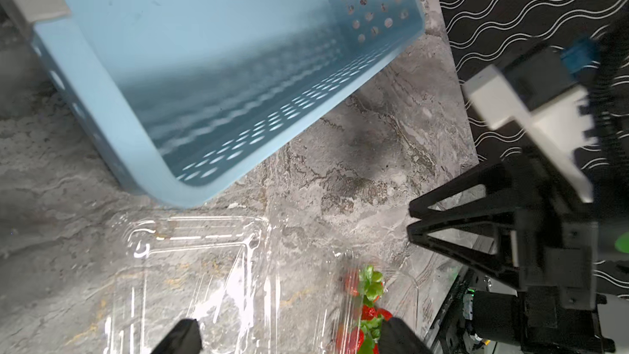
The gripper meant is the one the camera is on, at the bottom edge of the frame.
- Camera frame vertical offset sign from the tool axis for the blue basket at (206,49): up
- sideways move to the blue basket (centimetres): left by 6.2
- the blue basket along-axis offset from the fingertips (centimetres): 16.0
